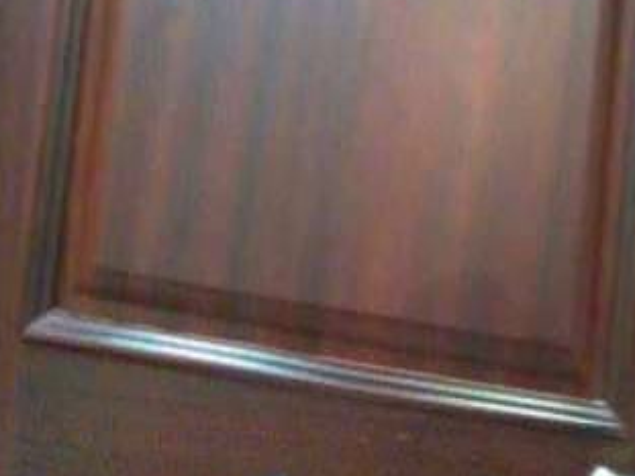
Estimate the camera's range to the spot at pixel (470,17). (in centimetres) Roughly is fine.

47 centimetres

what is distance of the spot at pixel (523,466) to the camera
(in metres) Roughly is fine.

0.44 metres

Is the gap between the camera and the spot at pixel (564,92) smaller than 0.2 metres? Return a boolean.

False

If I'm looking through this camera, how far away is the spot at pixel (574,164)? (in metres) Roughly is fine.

0.45 metres

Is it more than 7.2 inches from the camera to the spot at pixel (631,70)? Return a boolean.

True

